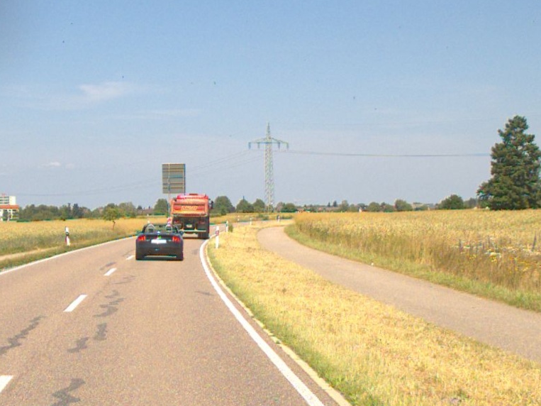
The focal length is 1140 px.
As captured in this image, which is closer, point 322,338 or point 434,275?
point 322,338

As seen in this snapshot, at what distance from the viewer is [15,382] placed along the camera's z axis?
10.5 metres

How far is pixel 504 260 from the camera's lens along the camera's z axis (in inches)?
1239

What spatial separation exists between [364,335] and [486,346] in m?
1.94

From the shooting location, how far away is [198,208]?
78022 millimetres

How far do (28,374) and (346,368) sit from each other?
322 centimetres

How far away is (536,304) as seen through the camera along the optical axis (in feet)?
78.0

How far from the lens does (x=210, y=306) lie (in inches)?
803

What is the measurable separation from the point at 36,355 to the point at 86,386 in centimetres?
233

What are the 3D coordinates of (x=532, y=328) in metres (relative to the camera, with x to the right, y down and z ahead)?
(4.41, 2.03, 19.85)

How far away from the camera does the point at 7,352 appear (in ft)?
42.3

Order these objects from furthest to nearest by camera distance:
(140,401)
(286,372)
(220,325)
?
(220,325)
(286,372)
(140,401)

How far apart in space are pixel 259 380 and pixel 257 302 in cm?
954

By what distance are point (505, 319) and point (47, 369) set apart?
11.9m

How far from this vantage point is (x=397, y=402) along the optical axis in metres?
9.38

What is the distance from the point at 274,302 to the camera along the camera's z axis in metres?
20.6

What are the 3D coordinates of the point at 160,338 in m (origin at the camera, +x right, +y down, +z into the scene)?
(-1.42, 1.68, 14.80)

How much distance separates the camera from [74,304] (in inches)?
797

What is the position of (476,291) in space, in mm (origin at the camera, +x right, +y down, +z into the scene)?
(4975, 2050, 28372)

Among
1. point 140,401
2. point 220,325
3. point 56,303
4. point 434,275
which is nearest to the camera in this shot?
point 140,401

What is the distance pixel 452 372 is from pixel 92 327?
5.95 m

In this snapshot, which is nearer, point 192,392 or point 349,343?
point 192,392

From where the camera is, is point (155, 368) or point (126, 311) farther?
point (126, 311)
